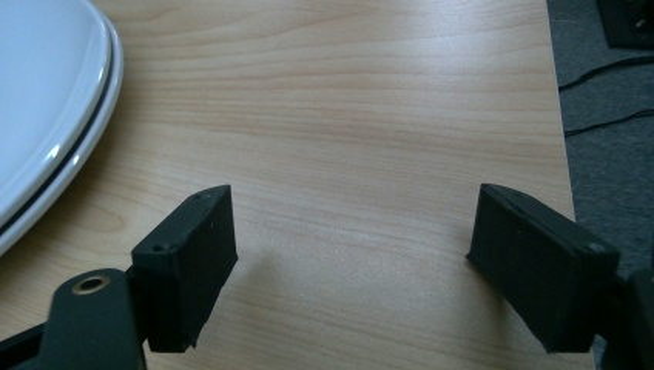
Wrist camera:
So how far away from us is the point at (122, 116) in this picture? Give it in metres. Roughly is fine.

0.15 m

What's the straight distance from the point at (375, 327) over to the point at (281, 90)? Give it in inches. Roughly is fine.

4 in

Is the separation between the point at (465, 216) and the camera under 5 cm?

nope

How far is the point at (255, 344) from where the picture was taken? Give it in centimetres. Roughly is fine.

10 cm

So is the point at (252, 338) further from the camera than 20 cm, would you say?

nope

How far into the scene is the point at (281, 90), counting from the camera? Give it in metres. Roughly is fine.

0.15 m

